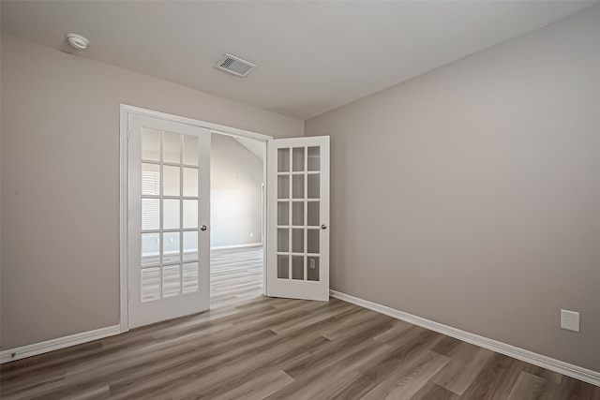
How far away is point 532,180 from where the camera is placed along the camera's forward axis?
6.74ft

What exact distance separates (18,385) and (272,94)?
127 inches

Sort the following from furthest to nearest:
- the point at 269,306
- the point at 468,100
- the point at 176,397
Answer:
the point at 269,306 > the point at 468,100 > the point at 176,397

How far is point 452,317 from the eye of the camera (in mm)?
2492

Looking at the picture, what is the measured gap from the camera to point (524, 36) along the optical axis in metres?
2.10

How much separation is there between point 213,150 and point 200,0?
5.75 m

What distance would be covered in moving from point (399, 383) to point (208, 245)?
2.28 meters

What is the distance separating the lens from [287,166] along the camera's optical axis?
366 cm

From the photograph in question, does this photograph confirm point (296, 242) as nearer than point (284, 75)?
No

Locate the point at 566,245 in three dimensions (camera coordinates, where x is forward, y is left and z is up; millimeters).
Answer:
(1908, -1891, -326)

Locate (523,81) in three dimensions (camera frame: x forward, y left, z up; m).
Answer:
(2.10, -1.75, 0.93)

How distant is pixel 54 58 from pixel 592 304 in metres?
4.46

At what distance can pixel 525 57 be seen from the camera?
6.88ft

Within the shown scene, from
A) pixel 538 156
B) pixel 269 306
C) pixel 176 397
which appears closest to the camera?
pixel 176 397

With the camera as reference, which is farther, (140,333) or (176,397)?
(140,333)

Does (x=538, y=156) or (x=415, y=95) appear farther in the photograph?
(x=415, y=95)

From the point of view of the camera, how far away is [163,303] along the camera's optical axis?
2.79m

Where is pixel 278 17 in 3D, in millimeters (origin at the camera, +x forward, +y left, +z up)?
(1915, 150, 1300)

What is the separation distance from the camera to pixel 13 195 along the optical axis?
2080 millimetres

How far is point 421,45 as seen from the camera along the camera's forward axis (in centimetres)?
225

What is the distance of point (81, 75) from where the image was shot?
2.36 metres

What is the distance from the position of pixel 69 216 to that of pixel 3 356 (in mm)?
1099

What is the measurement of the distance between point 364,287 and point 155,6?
10.7 feet
